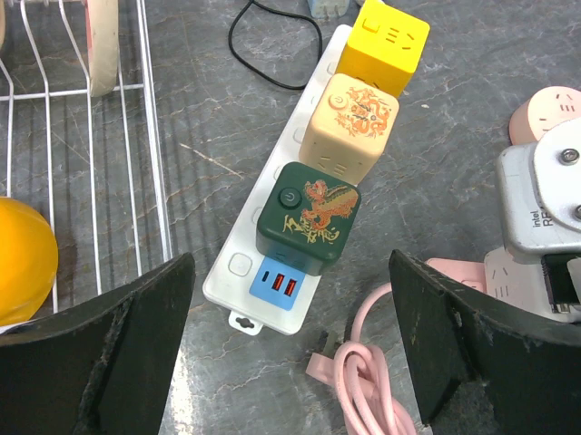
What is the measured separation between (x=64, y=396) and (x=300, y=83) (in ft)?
1.149

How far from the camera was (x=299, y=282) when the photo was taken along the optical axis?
268 millimetres

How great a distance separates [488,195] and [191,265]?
0.314 meters

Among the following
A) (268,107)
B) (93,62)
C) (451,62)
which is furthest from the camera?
(451,62)

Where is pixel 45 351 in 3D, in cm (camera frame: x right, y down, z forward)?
(-4.4, 2.3, 6.2)

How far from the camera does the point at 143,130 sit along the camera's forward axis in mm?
326

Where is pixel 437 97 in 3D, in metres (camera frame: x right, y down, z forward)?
(0.154, -0.132, 0.384)

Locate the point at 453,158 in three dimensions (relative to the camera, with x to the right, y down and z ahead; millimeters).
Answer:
(160, -62, 361)

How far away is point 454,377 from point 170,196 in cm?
27.3

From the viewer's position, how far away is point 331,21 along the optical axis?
15.80 inches

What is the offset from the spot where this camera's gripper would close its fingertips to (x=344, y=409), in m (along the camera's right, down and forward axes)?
(0.033, 0.104, 0.077)

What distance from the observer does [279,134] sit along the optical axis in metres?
0.344

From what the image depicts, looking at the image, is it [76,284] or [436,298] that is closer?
[436,298]

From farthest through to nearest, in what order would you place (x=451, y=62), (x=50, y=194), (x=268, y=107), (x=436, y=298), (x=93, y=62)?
1. (x=451, y=62)
2. (x=268, y=107)
3. (x=50, y=194)
4. (x=93, y=62)
5. (x=436, y=298)

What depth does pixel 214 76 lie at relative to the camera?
14.04 inches

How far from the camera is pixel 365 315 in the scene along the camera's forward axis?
0.285 m

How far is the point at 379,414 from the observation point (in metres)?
0.243

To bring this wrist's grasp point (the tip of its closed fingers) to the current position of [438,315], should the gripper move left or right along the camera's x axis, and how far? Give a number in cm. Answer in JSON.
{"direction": "right", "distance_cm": 4.2}

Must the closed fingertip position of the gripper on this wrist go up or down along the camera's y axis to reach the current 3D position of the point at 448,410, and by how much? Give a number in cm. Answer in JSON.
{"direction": "down", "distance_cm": 3.3}

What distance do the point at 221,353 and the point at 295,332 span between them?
0.203ft

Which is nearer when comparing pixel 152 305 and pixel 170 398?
pixel 152 305

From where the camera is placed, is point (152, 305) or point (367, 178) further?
point (367, 178)

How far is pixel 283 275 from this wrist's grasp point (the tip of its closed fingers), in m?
0.122

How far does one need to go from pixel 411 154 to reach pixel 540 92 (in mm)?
155

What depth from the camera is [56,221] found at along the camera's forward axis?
11.40 inches

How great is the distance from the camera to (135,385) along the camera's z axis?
0.313 ft
